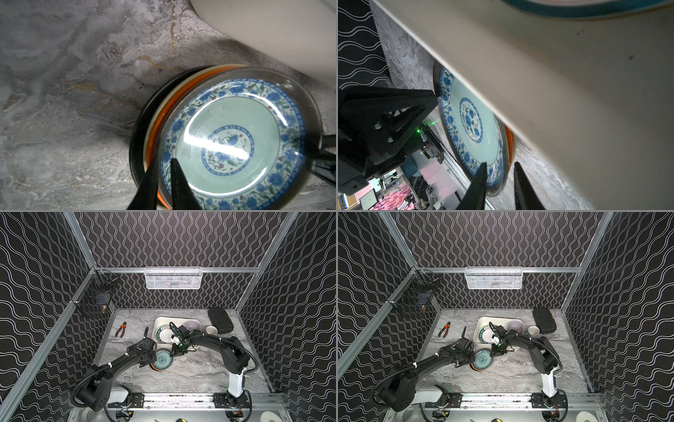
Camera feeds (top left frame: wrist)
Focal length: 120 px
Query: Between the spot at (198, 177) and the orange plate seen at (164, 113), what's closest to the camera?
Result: The orange plate seen at (164, 113).
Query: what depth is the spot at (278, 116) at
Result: 11.1 cm.
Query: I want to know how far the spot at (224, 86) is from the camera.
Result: 9.4 cm.
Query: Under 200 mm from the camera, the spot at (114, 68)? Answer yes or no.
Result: Yes.
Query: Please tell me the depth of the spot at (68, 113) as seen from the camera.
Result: 10.0 cm.
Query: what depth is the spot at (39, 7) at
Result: 8.1 cm.
